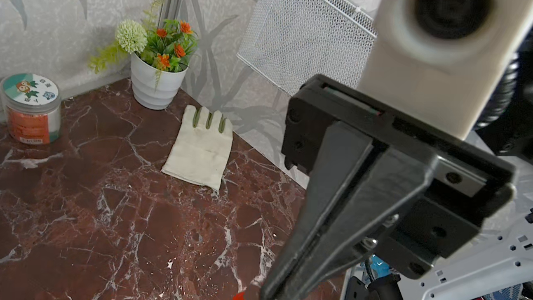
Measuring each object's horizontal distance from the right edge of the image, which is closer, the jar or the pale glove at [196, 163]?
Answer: the pale glove
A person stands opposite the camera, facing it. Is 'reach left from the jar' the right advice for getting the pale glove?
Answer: yes
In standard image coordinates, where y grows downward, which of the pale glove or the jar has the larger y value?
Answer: the pale glove
